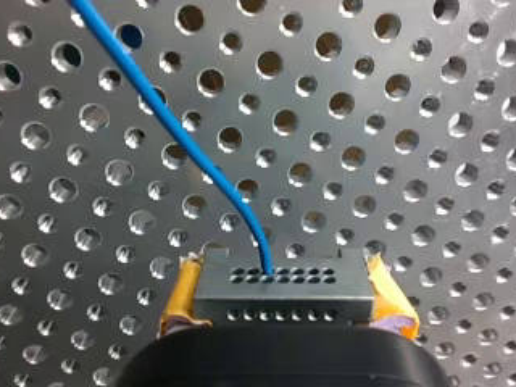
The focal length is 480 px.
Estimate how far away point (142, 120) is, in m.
0.162
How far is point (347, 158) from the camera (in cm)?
18.2
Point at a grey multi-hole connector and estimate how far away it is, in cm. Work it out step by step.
Pixel: (316, 292)
Endpoints: (197, 286), (370, 286)
Span in pixels = 370 − 197 = 173 px
Actual span ≈ 4.0 cm
Distance = focal length × actual span / span in pixels = 480 × 4.0 / 173 = 11.1 cm
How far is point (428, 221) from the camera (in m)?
0.191
